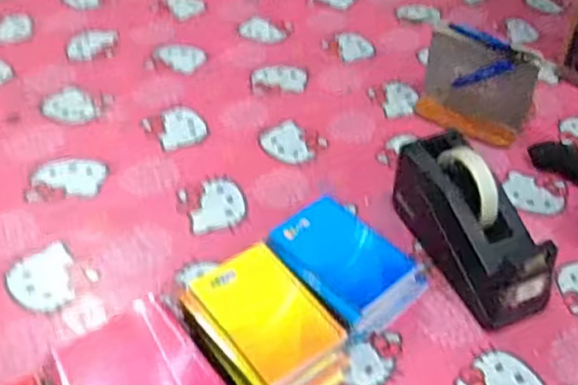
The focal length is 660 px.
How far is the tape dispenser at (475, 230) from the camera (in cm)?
68.8
